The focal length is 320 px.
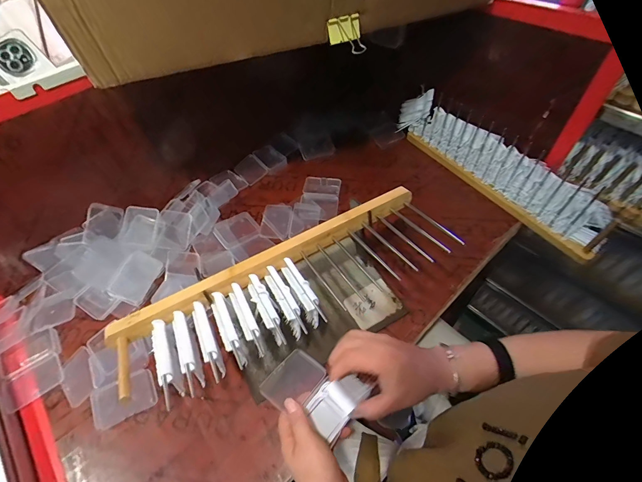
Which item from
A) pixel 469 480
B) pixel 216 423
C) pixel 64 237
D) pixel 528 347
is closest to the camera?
pixel 469 480

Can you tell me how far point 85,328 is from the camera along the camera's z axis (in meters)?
0.60

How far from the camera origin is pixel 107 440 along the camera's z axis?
0.49 m

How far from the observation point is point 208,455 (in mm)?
466

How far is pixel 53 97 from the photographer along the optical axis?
50.6cm

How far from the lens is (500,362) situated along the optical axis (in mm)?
411

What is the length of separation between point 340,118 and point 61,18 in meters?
0.60

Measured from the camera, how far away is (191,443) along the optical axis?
476 millimetres

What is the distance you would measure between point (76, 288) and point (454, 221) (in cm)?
75.8

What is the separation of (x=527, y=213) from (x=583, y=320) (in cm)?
48.2

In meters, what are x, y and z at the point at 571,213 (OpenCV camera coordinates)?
(0.458, -0.050, 0.588)

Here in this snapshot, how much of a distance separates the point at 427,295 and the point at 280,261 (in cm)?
28.6

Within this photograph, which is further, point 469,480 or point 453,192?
point 453,192

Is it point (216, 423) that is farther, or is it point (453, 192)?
point (453, 192)

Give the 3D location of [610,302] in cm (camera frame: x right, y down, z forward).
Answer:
(74.4, 15.8, 82.8)

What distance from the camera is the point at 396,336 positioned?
0.55m

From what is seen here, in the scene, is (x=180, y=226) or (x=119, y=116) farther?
(x=180, y=226)

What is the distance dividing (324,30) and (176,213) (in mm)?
448

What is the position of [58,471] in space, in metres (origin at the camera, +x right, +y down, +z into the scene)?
(-0.379, 0.333, 0.466)

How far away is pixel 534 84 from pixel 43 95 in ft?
2.76

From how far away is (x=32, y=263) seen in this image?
0.62 m

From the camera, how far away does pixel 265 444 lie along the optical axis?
0.47m

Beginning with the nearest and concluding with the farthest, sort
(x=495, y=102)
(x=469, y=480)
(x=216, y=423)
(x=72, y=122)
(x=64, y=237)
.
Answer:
(x=469, y=480) < (x=216, y=423) < (x=72, y=122) < (x=64, y=237) < (x=495, y=102)
